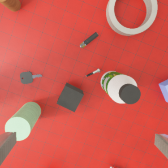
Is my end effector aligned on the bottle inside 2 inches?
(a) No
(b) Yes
a
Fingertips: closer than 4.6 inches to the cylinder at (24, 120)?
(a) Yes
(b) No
b
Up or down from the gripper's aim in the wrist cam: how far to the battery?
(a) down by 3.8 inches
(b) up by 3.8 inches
b
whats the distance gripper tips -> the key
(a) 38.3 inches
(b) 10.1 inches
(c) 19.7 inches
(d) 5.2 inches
b
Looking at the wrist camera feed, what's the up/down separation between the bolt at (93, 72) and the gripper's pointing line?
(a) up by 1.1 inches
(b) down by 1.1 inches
a
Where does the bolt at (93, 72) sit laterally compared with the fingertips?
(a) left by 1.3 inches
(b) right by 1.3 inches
b
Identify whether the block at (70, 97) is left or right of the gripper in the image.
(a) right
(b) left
b
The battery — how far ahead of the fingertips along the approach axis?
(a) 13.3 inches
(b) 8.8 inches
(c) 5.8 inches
b
